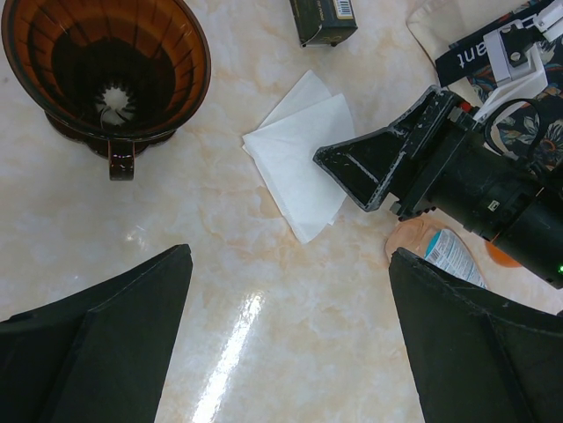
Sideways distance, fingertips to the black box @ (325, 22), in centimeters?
Right: 3.3 cm
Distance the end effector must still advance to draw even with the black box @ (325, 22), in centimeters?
Approx. 25.4 cm
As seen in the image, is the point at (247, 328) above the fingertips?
No
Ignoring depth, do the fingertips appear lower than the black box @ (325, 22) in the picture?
Yes
